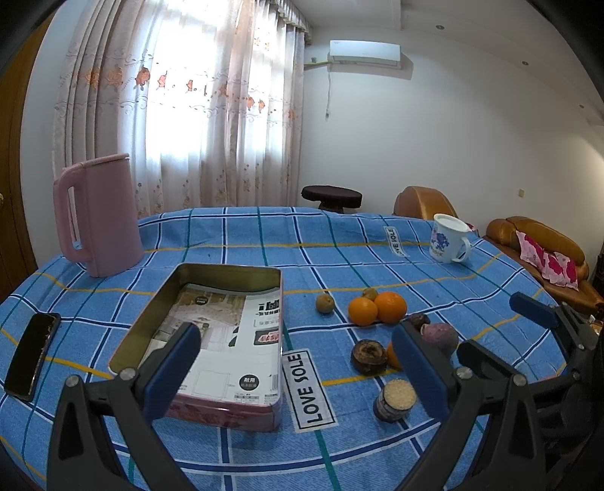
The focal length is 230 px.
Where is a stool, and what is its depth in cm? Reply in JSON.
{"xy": [334, 198], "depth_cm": 205.8}
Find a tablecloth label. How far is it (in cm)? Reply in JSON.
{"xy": [309, 403], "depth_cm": 17.7}
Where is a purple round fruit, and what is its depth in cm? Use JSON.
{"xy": [439, 334], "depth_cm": 20.3}
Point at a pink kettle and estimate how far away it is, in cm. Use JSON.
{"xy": [105, 210], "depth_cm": 28.9}
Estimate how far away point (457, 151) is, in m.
1.89
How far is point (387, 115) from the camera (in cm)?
202.5
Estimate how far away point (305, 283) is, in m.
0.36
